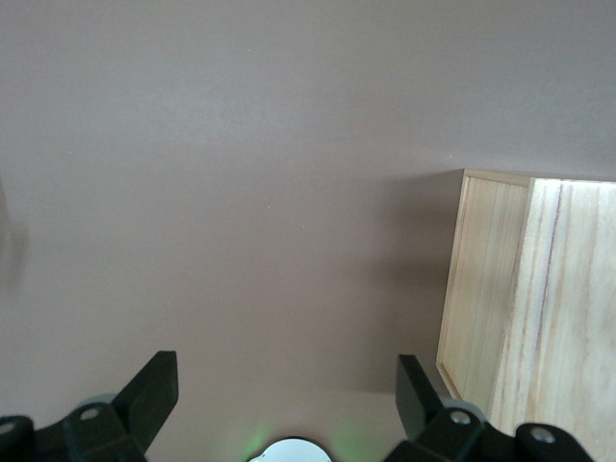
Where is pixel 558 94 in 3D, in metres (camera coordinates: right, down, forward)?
(0.377, -0.213, 0.562)

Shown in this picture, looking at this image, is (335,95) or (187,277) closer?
(335,95)

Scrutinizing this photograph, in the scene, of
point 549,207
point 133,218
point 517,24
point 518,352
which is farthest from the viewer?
point 133,218

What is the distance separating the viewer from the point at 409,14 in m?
0.551

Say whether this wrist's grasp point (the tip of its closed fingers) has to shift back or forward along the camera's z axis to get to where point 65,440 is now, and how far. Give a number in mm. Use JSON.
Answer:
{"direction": "back", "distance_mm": 70}

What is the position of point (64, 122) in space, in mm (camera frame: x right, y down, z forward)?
(-409, -186, 612)

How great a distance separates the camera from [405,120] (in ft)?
1.910

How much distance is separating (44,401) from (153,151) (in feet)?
1.789

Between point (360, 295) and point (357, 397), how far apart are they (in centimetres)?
20.0

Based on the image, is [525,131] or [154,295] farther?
[154,295]

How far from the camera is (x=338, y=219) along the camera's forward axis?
620 mm

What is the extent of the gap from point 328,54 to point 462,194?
0.304 meters

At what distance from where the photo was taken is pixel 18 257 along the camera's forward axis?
665 mm

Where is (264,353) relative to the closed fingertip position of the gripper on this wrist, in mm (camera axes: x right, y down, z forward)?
(-75, 154, 514)

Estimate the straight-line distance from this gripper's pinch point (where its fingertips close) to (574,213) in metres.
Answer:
0.374

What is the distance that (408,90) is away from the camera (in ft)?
1.879

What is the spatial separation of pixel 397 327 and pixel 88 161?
0.600 m

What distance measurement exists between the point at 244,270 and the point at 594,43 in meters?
0.641

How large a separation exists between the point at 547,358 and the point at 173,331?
0.582 metres

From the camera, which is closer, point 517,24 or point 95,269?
point 517,24

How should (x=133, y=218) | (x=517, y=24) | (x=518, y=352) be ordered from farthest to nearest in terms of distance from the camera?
(x=133, y=218) > (x=517, y=24) > (x=518, y=352)

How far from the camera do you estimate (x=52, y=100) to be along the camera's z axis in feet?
1.986

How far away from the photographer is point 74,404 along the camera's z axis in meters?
0.723

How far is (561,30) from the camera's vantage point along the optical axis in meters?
0.544

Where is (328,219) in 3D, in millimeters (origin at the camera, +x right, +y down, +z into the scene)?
(29, -25, 621)

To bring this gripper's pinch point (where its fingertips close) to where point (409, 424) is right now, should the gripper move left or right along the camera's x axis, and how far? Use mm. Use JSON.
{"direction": "right", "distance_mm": 44}

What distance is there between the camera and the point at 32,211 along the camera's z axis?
2.120 feet
